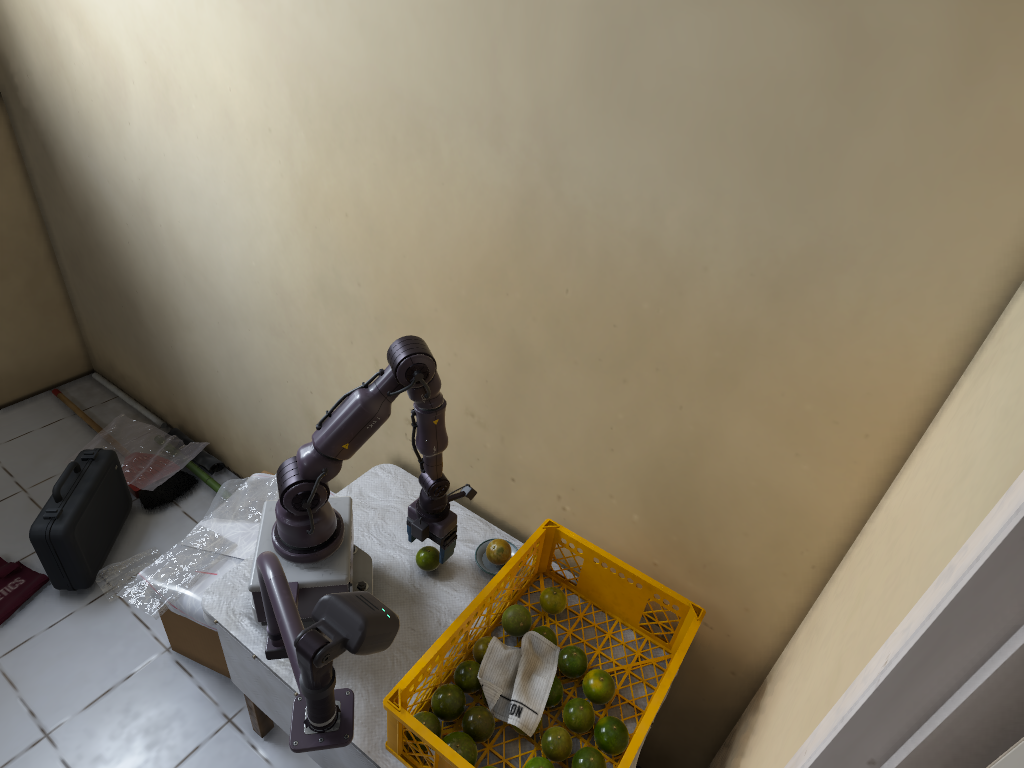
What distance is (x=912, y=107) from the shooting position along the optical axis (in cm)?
71.2

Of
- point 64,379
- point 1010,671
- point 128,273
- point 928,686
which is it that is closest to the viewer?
point 1010,671

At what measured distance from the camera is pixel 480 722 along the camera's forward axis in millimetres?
1045

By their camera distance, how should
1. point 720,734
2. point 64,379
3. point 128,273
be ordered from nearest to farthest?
point 720,734 → point 128,273 → point 64,379

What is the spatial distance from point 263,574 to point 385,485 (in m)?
0.747

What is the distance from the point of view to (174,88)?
4.892 ft

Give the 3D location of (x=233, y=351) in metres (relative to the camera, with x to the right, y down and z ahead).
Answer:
(-0.851, -0.099, 1.888)

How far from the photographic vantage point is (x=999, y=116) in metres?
0.673

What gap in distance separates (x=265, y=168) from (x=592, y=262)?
2.801ft

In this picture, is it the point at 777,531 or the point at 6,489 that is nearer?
the point at 777,531

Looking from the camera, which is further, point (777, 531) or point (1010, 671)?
point (777, 531)

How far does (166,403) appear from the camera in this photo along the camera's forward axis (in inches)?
93.27

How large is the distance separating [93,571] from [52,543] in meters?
0.193

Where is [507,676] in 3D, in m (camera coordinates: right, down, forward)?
(-0.008, 0.529, 1.118)

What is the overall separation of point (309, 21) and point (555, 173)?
58.7 cm

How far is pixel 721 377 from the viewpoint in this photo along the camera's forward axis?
39.20 inches

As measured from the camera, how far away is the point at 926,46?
0.683 m

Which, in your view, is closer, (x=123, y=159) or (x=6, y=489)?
(x=123, y=159)

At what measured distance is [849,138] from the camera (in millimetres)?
760

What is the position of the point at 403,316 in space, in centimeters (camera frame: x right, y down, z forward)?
(-24.1, -15.0, 137.2)

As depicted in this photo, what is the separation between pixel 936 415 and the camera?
2.741 ft

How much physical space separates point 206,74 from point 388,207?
1.896 feet

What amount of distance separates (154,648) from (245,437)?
677 mm
